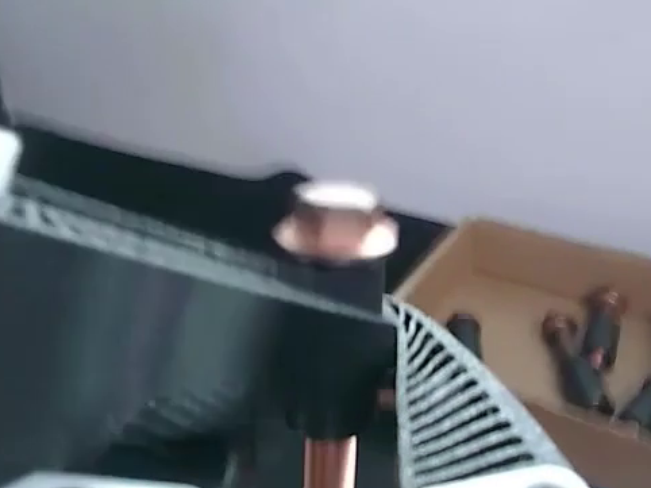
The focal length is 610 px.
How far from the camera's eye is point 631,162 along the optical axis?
41.1 cm

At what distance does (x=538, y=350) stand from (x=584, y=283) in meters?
0.07

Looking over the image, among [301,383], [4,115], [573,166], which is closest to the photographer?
[301,383]

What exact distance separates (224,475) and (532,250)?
345 mm

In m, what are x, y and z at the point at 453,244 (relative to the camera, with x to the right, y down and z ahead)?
(0.082, 0.000, 0.390)

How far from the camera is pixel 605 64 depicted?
39.6cm

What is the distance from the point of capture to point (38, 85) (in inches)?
26.78

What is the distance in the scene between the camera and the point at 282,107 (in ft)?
1.75

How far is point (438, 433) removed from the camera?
93 mm

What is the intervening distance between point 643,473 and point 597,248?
0.16m

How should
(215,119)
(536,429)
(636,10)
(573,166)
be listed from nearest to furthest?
(536,429), (636,10), (573,166), (215,119)

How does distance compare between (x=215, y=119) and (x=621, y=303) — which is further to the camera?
(x=215, y=119)

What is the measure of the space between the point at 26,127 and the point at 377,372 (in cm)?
70.0

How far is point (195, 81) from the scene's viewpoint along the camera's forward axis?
571 mm

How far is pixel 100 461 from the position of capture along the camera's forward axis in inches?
3.54

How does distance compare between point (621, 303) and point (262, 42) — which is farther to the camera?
point (262, 42)

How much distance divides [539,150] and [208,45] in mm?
304

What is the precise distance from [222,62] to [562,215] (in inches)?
12.58

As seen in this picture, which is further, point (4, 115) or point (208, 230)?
point (4, 115)

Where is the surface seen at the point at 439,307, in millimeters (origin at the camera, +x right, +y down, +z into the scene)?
(71, 39, 382)

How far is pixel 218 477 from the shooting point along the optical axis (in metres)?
0.09

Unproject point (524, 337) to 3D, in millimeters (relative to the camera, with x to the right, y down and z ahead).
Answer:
(116, 54, 359)

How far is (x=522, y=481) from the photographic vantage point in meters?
0.08
